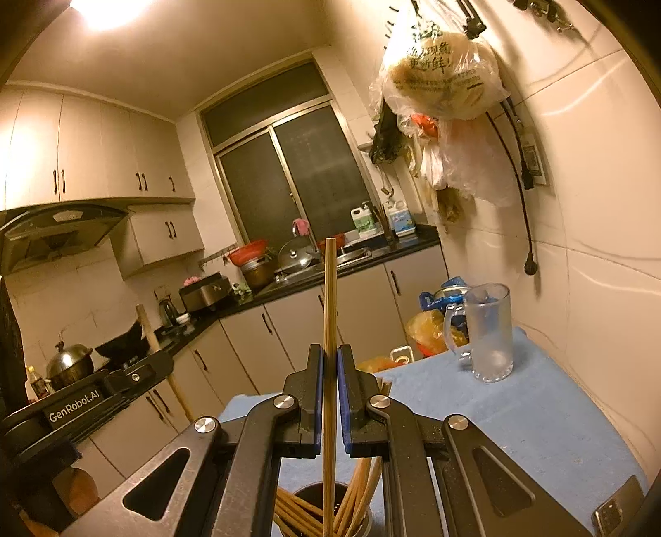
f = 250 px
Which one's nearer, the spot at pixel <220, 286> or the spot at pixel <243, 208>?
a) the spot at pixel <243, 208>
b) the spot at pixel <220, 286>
b
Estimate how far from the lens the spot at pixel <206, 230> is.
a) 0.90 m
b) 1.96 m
b
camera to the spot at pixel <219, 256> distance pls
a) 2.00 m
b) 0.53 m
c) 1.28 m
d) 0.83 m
a
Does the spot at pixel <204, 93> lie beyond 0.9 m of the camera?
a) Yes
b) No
a
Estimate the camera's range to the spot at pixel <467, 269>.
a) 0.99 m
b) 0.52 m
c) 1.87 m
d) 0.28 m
a
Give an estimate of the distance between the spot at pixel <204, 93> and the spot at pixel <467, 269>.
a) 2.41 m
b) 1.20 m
a
